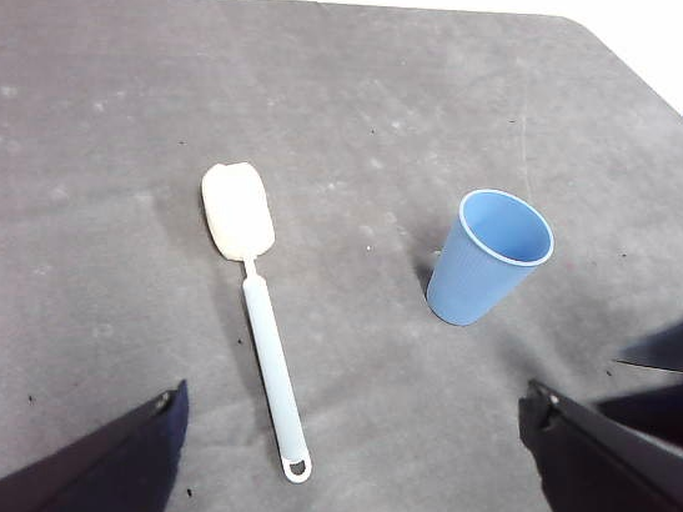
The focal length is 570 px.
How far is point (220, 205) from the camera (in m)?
0.47
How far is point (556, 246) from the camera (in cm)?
64.2
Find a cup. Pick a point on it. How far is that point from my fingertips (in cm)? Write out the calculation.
Where the fingertips would meet: at (356, 401), depth ≈ 13.3 cm
Cup: at (487, 256), depth ≈ 43.2 cm
Ahead = object depth - fingertip depth = 43.2 - 13.3 = 29.9 cm
Right of the fingertips ≈ 10.0 cm
Down from the fingertips ≈ -5.0 cm
Straight-line distance = √(ahead² + right² + down²) = √(29.9² + 10.0² + (-5.0)²) = 31.9 cm
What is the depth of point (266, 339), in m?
0.43
